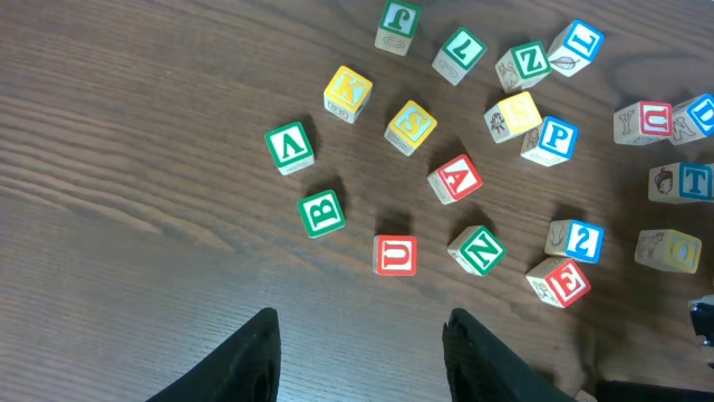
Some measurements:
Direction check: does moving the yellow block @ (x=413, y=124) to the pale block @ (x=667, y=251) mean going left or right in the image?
right
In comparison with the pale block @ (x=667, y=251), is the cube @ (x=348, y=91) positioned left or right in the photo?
left
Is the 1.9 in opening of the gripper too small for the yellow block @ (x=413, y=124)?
No
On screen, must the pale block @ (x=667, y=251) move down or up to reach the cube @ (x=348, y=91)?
up
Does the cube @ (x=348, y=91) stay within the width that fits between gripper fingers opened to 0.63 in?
No
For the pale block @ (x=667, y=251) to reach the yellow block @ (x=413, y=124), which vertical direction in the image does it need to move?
up
